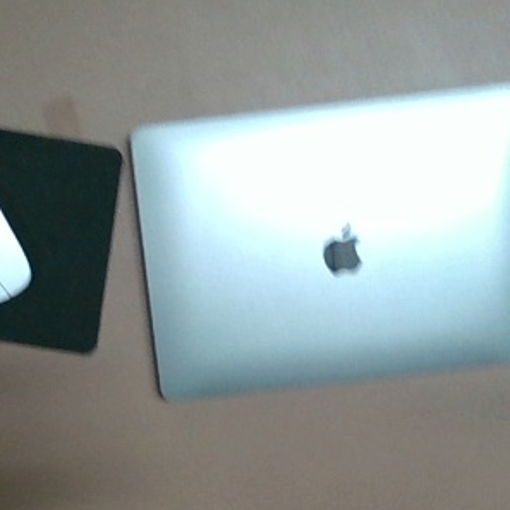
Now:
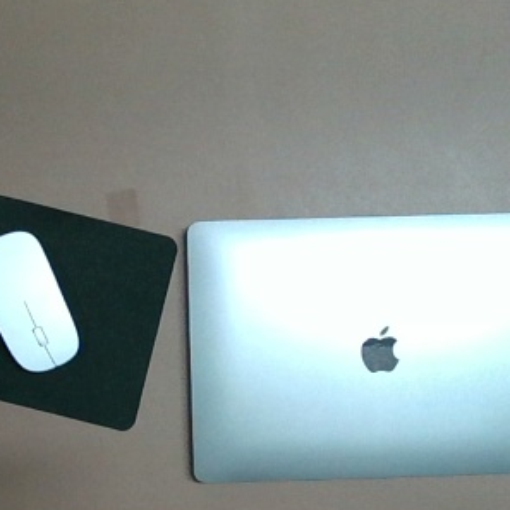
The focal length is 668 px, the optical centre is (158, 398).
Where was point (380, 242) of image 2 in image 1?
[337, 133]
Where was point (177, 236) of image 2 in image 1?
[121, 145]
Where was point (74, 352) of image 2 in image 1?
[27, 280]
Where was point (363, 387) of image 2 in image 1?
[327, 290]
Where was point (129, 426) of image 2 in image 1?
[91, 350]
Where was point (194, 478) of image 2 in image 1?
[163, 397]
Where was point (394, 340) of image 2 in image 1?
[356, 240]
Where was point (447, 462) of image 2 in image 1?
[416, 359]
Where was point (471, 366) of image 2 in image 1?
[438, 258]
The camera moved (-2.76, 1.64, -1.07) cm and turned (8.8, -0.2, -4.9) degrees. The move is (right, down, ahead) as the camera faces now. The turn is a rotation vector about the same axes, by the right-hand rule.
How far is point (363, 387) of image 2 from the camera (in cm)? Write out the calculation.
In image 1: (327, 290)
Lens distortion: small
Without the rotation = (327, 290) rotated by (-8.8, 0.2, 4.9) degrees = (332, 408)
Parallax in x = 332 − 363 = -31 px
Pixels from centre = 332 − 158 = 174 px
Depth = (focal length × move right − pixels from centre × move ahead) ÷ parallax = (668 × (-2.76) − 174 × (-1.07)) ÷ (-31) = (-1843.68 − (-186.18)) ÷ (-31) = -1657.5 ÷ (-31) = 53.5 cm
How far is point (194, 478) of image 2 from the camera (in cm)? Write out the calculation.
In image 1: (163, 397)
Lens distortion: small
Without the rotation = (163, 397) rotated by (-8.8, 0.2, 4.9) degrees = (161, 501)
Parallax in x = 161 − 194 = -33 px
Pixels from centre = 161 − 158 = 3 px
Depth = (focal length × move right − pixels from centre × move ahead) ÷ parallax = (668 × (-2.76) − 3 × (-1.07)) ÷ (-33) = (-1843.68 − (-3.21)) ÷ (-33) = -1840.47 ÷ (-33) = 55.8 cm
